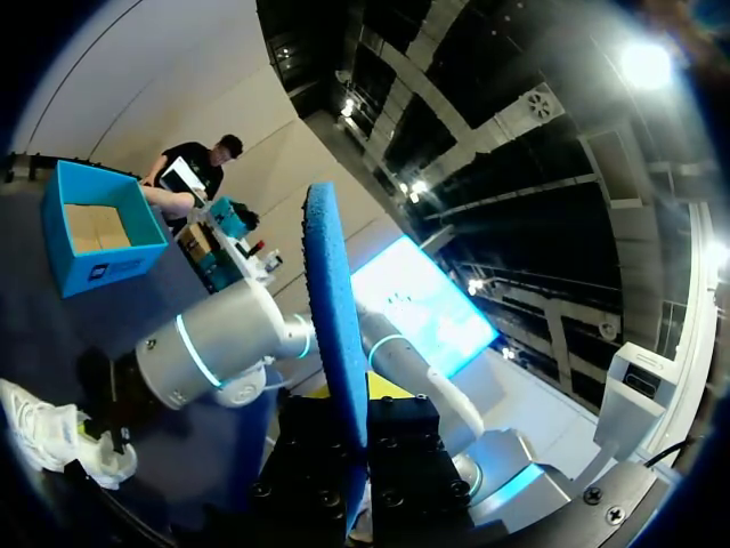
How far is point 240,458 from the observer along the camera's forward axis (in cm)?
44.6

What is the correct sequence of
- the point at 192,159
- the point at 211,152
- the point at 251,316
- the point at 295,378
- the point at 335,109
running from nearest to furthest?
1. the point at 251,316
2. the point at 192,159
3. the point at 211,152
4. the point at 295,378
5. the point at 335,109

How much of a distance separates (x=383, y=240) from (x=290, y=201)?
97.8 centimetres

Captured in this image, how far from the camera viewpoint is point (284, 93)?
1865 mm

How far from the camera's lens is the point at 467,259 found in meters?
6.00

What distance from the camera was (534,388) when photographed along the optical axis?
1.93 meters

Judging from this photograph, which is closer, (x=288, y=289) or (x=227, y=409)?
(x=227, y=409)

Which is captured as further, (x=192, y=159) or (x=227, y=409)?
(x=192, y=159)

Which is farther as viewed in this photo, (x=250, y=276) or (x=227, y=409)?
(x=250, y=276)

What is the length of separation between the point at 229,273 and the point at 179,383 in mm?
1713

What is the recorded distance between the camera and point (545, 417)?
1.55 m

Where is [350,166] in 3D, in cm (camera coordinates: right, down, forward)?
(-33.9, -312.4, 613.1)

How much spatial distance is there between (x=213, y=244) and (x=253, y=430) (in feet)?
5.11

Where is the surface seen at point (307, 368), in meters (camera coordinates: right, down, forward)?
(-0.521, 0.828, 2.116)

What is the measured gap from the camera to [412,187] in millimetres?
5763

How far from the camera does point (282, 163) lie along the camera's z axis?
2.19 m

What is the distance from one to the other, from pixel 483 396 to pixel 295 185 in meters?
2.90

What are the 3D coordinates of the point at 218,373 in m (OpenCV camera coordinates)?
(-0.162, 0.105, 0.220)

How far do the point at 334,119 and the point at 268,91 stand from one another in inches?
192.30

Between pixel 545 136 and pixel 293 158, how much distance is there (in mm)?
3226

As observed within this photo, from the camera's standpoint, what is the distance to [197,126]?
5.092 ft

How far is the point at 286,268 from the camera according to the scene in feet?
7.03

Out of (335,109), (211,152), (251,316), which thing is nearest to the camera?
(251,316)
